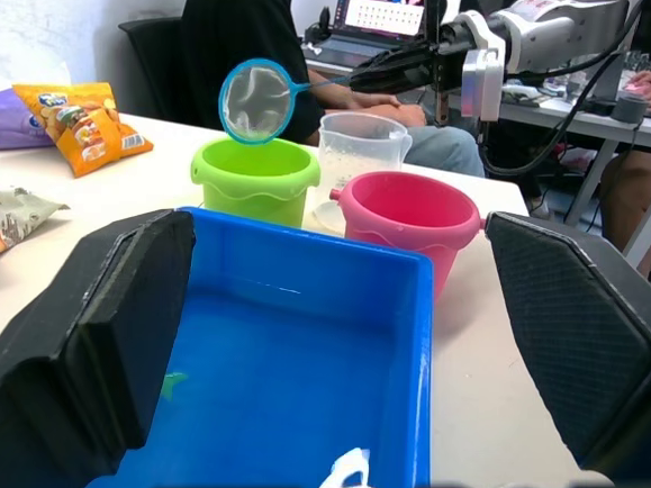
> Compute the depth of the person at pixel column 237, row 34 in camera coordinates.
909 mm from the camera.
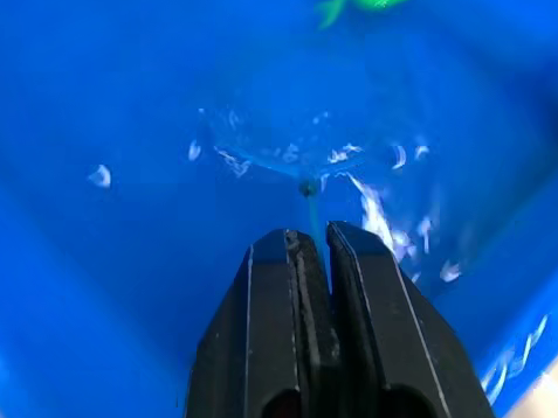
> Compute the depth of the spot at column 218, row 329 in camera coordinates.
65 mm from the camera.
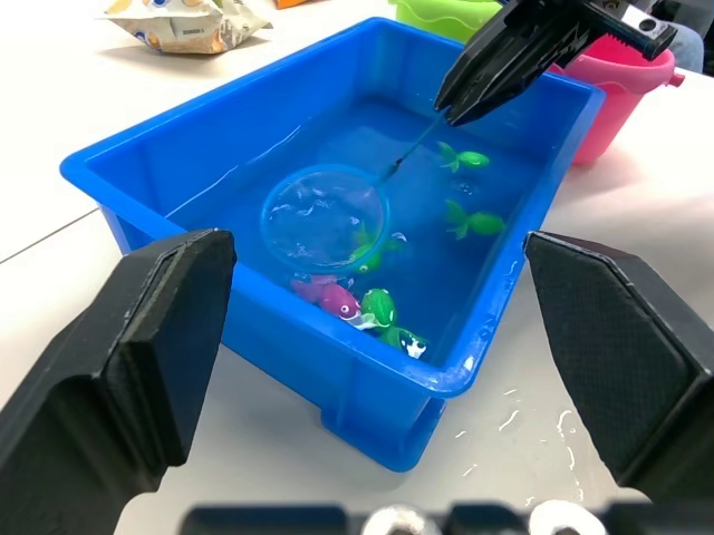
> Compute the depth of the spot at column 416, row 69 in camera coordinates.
345 mm from the camera.
